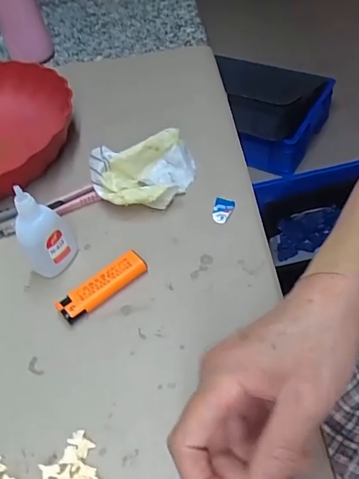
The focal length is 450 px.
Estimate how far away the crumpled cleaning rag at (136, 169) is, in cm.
45.9
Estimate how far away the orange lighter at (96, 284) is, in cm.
38.5
